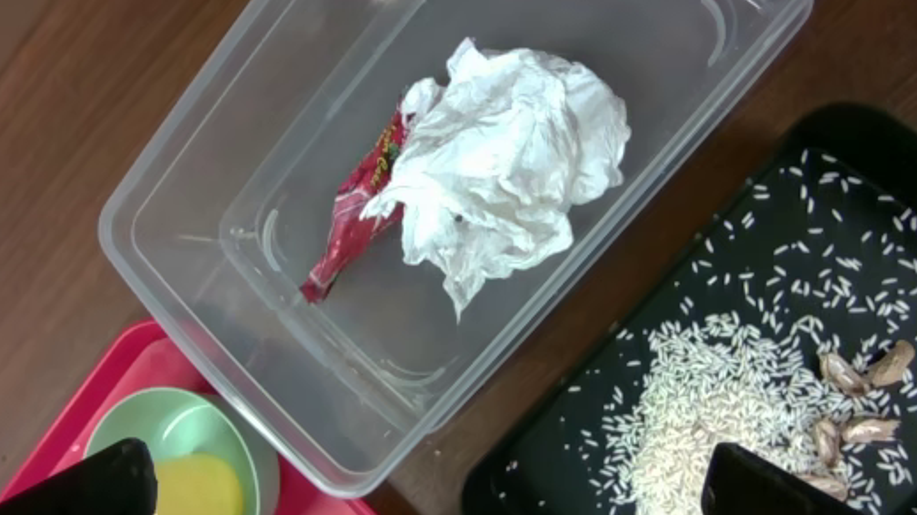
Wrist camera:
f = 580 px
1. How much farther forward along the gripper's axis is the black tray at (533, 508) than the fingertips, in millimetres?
157 millimetres
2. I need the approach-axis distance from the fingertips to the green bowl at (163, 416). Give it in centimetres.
19.9 centimetres
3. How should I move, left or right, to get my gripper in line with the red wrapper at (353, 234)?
Left
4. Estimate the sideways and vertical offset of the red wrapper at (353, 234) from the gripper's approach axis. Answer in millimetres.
Left by 44 millimetres; down by 53 millimetres
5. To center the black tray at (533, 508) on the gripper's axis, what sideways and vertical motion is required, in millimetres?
Right by 57 millimetres; down by 184 millimetres
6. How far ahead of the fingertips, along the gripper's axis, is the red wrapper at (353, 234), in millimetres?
233 millimetres
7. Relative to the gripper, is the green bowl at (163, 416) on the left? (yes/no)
Yes
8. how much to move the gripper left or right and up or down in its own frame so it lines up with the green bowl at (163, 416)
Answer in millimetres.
Left by 160 millimetres; down by 158 millimetres
